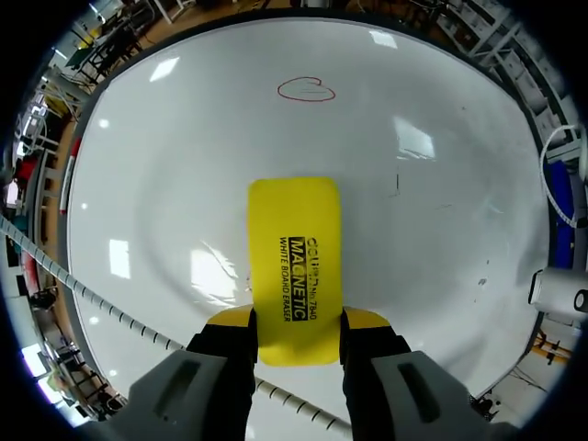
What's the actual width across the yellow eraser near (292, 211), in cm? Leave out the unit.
4.3
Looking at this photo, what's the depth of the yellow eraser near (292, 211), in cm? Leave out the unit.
9.2
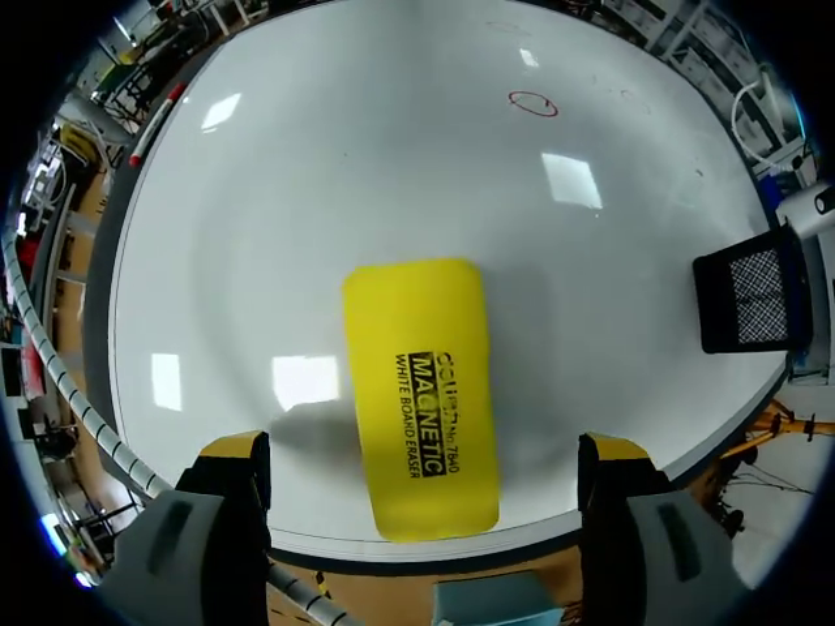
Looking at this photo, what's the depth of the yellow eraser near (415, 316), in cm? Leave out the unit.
9.3
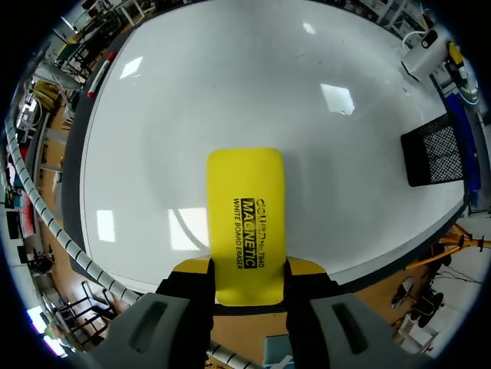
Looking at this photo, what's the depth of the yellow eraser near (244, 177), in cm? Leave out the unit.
9.2
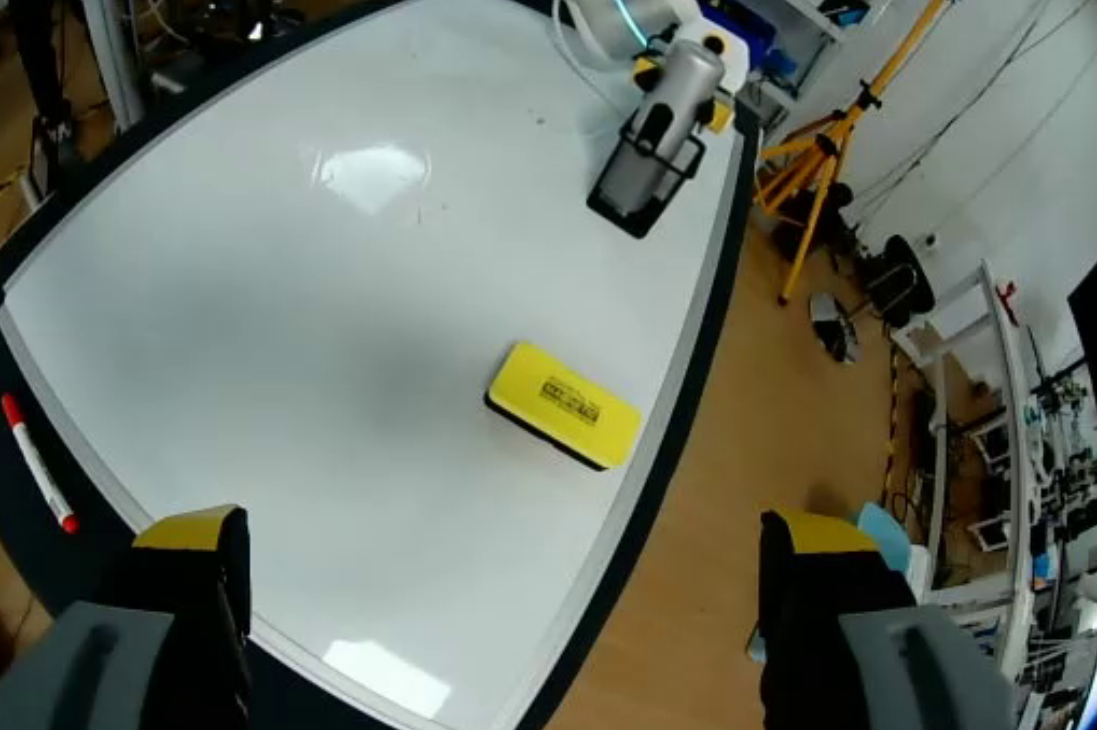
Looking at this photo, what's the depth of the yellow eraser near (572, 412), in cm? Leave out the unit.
31.2
